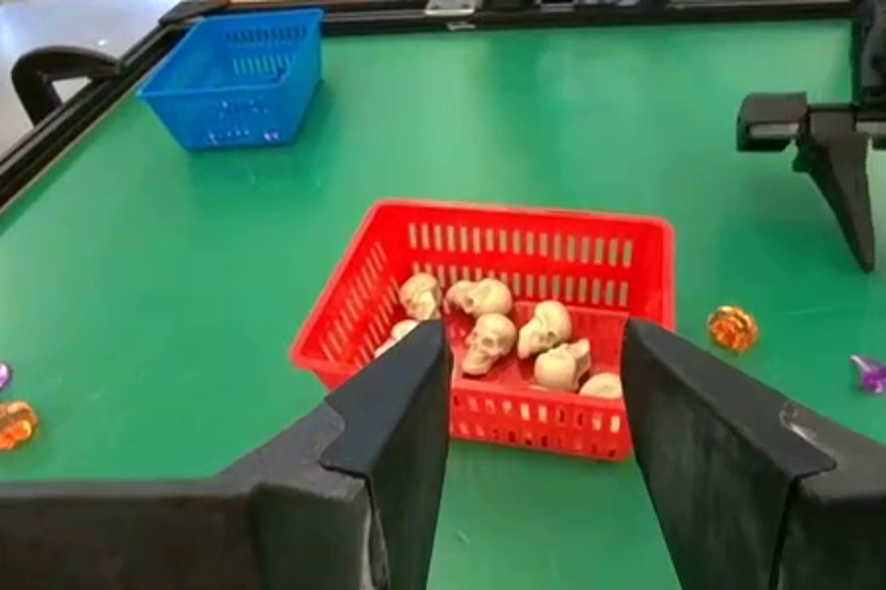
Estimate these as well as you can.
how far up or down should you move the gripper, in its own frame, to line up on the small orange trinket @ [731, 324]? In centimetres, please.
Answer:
8.9 cm down
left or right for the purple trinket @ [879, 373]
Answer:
Right
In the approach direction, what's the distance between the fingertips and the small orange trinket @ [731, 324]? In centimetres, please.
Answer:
18.2 cm
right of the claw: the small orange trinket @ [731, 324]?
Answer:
Yes
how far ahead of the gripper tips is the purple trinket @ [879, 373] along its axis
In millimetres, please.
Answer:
154 mm
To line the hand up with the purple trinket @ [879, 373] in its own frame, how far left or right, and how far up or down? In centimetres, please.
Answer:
17.2 cm right, 10.0 cm down
